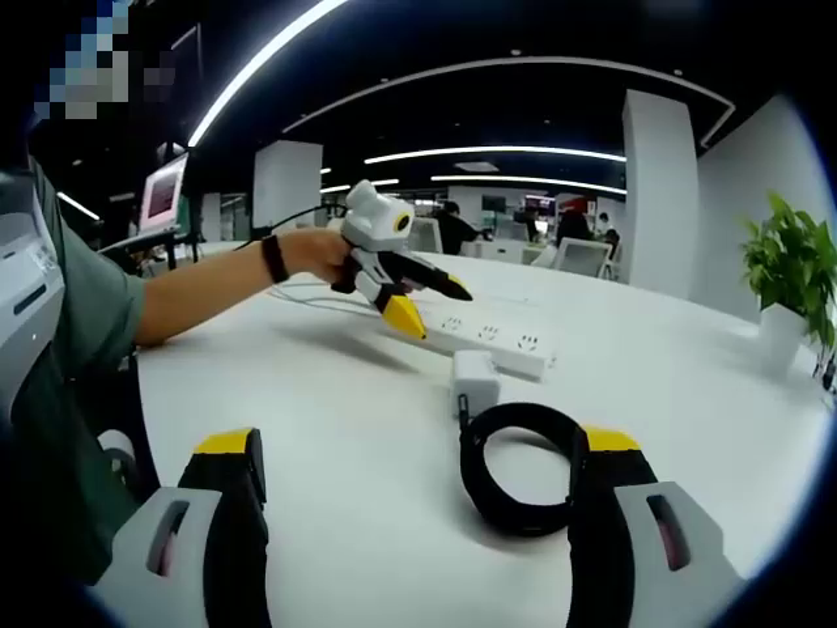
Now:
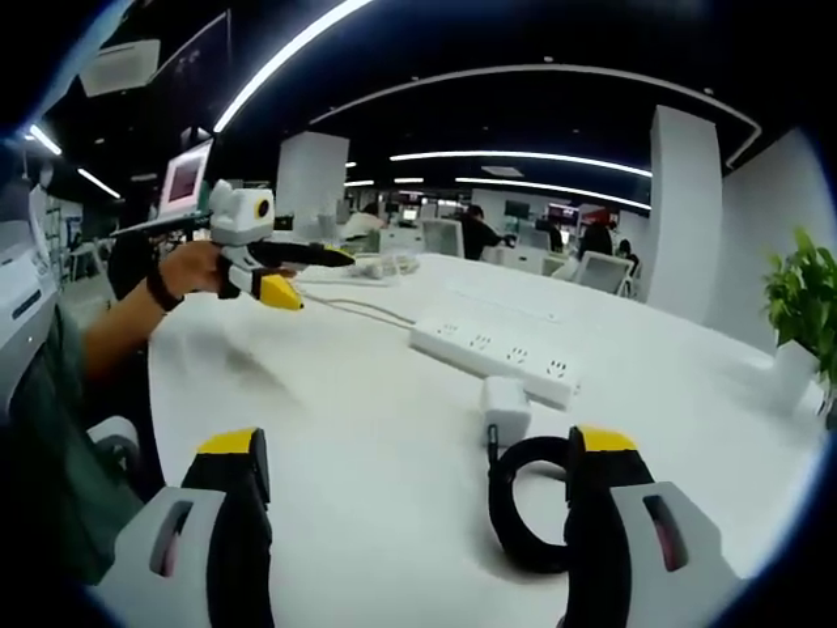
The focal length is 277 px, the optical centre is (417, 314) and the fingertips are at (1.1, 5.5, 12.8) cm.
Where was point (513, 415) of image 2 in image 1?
[482, 384]
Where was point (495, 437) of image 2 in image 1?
[464, 406]
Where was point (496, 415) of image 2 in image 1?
[464, 385]
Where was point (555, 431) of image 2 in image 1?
[528, 398]
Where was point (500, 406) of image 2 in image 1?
[467, 375]
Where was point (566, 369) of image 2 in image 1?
[538, 342]
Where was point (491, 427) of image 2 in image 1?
[460, 397]
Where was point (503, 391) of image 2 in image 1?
[471, 363]
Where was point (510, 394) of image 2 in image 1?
[478, 365]
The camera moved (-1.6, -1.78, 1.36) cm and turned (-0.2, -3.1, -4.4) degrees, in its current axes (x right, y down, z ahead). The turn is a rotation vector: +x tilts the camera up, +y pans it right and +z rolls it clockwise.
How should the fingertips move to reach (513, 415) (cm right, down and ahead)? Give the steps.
In image 1: (482, 384)
Lens distortion: too large to triangulate
Depth by eye ≈ 17.4 cm
Right of the camera ≈ 6.6 cm
Down from the camera ≈ 7.0 cm
Offset = (right, down, depth) − fingertips = (6.6, 7.0, 17.4) − (1.1, 5.5, 12.8) = (5.5, 1.5, 4.6) cm
If I closed now, would that point be between the fingertips? no
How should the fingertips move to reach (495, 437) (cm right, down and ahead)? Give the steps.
In image 1: (464, 406)
Lens distortion: too large to triangulate
Depth by eye ≈ 17.0 cm
Right of the camera ≈ 5.2 cm
Down from the camera ≈ 8.4 cm
Offset = (right, down, depth) − fingertips = (5.2, 8.4, 17.0) − (1.1, 5.5, 12.8) = (4.1, 2.9, 4.2) cm
If I closed now, would that point be between the fingertips? no
